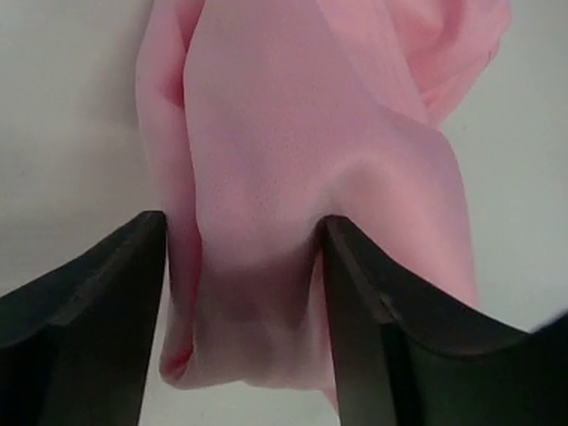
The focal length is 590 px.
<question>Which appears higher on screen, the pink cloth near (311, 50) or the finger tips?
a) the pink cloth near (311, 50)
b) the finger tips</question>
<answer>a</answer>
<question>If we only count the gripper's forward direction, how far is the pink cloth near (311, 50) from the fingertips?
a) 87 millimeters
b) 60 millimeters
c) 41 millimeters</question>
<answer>b</answer>
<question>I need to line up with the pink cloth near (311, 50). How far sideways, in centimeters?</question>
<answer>Right: 2.0 centimeters.</answer>
